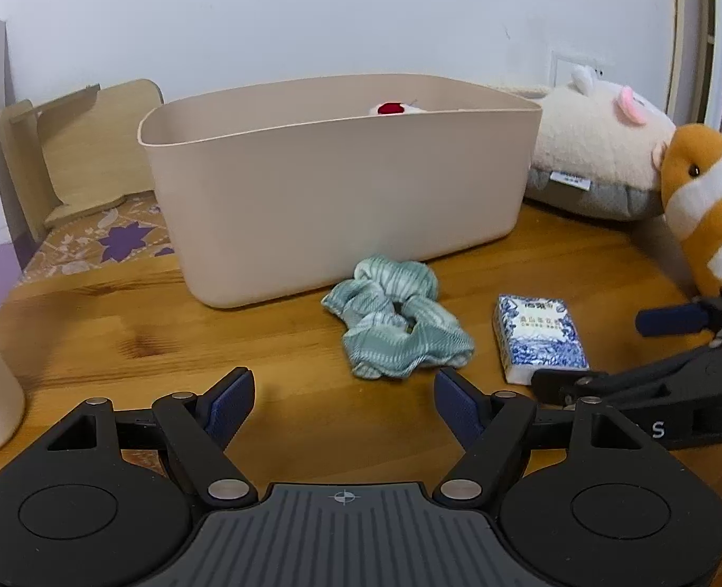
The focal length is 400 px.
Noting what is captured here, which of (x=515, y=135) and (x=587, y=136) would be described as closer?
(x=515, y=135)

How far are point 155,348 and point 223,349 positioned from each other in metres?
0.048

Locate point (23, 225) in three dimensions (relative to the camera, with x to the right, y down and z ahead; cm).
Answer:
(-42.1, -8.2, 35.6)

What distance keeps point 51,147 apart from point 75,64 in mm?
110

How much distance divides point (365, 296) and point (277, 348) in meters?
0.061

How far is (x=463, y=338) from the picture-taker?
8.15 inches

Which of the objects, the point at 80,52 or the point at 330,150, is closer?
the point at 330,150

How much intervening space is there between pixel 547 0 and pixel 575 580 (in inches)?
27.46

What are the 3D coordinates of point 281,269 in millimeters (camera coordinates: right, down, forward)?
(-49, -15, 243)

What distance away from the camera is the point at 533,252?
32.0 centimetres

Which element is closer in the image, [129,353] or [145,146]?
[145,146]

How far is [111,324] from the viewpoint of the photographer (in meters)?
0.244

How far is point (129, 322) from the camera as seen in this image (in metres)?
0.247

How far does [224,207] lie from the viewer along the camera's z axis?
0.657ft

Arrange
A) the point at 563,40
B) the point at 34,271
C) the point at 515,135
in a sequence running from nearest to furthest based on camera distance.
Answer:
the point at 515,135
the point at 34,271
the point at 563,40

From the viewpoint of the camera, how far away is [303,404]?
199 mm

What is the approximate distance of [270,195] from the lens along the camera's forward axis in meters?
0.206

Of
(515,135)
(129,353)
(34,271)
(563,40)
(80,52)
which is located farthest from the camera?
(563,40)

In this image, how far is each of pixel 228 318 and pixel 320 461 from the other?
0.123 metres

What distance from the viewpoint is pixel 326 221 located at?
231 millimetres

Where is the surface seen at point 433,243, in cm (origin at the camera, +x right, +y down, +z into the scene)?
(5.3, -3.6, 28.4)

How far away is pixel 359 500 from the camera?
6.0cm

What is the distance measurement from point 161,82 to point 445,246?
15.47 inches
